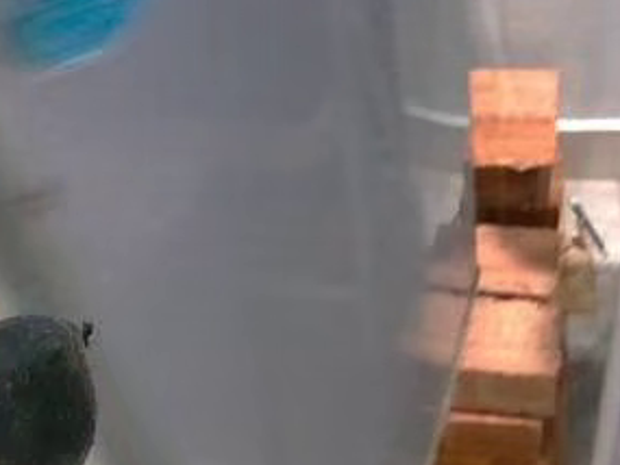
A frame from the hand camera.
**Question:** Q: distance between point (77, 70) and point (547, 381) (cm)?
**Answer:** ~61.3cm

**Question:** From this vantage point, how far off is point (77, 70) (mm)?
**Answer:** ~250mm

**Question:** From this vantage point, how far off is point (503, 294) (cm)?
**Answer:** ~83.3cm

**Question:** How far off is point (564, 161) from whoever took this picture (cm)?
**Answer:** ~117.0cm

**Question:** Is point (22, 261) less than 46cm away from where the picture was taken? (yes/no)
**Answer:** yes

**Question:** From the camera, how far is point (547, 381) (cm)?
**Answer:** ~76.9cm

